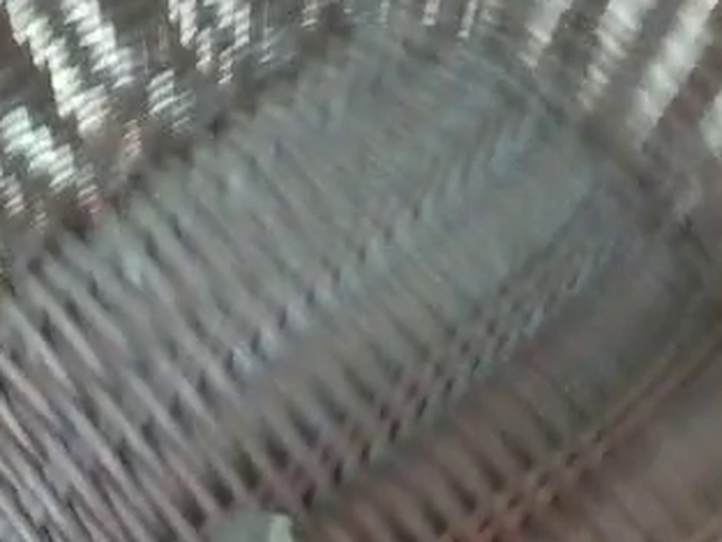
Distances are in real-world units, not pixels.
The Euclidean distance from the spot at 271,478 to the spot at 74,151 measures 6.4 cm.
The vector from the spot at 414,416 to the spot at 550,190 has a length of 4.6 cm.
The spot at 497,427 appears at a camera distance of 23.7 cm.
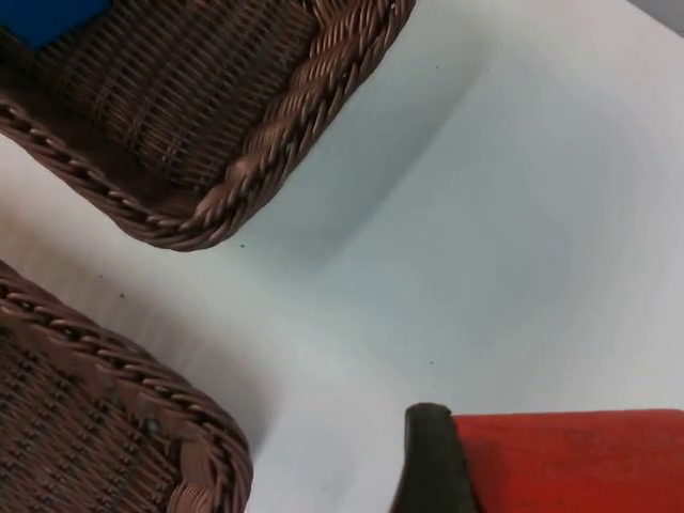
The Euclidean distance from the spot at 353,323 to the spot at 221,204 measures 10.9 cm.
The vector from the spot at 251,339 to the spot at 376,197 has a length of 10.8 cm.
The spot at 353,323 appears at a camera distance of 36.4 cm.
